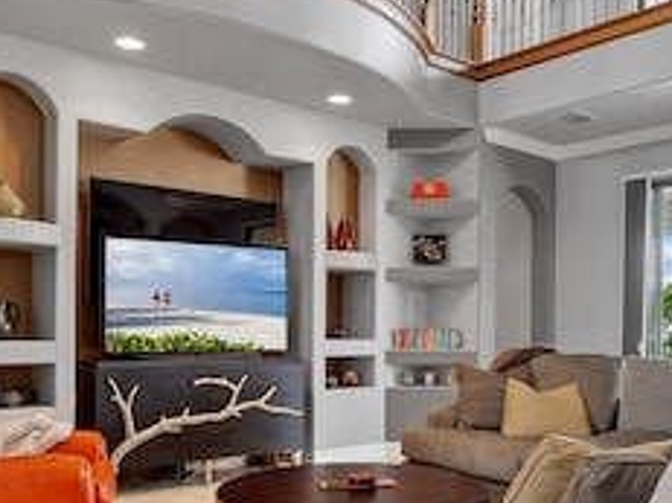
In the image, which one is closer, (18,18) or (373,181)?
(18,18)

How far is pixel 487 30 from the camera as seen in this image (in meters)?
6.22

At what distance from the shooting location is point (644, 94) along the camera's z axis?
5003mm

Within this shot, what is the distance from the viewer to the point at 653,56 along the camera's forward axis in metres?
4.75

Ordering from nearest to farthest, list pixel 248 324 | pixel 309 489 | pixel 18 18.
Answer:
pixel 309 489 → pixel 18 18 → pixel 248 324

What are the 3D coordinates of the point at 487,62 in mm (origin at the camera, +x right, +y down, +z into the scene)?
(1157, -1395, 5947)

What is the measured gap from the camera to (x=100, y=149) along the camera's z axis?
5570 mm

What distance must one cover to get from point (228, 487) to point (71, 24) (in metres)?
2.82

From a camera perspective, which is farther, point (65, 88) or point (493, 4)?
point (493, 4)

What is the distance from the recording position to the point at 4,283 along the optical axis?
506 centimetres

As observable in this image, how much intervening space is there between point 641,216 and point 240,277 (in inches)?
126

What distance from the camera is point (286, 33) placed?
177 inches

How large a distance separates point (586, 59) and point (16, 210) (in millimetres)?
3657

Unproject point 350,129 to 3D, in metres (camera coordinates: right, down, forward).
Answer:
(0.14, -0.93, 6.25)

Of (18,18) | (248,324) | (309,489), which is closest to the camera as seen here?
(309,489)

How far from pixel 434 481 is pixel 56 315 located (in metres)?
2.70

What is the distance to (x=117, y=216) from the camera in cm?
529

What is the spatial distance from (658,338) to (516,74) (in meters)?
2.39

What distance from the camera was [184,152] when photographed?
5970 mm

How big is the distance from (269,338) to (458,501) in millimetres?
3132

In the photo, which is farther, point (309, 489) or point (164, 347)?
point (164, 347)

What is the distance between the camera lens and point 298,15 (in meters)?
4.56

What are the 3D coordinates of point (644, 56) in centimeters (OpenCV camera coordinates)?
(191, -119, 480)
